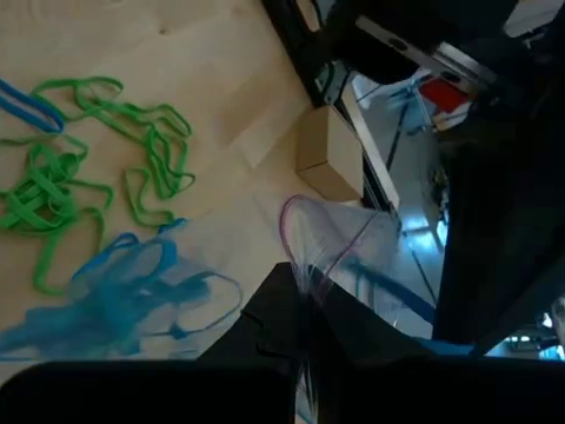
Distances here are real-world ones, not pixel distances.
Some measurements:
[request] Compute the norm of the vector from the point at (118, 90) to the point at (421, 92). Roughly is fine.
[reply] approx. 384 centimetres
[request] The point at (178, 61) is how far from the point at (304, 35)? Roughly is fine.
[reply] approx. 29 centimetres
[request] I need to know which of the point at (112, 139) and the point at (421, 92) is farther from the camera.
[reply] the point at (421, 92)
